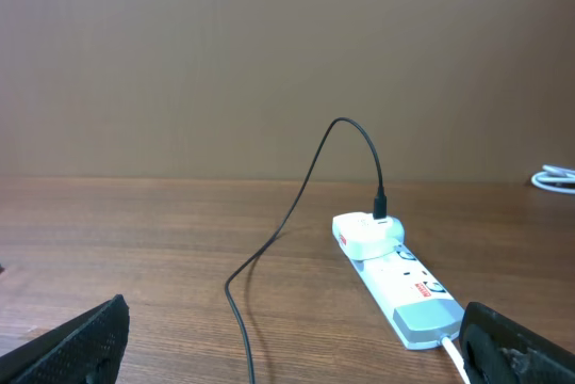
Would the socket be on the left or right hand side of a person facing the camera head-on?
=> left
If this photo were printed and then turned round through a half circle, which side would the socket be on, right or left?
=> left
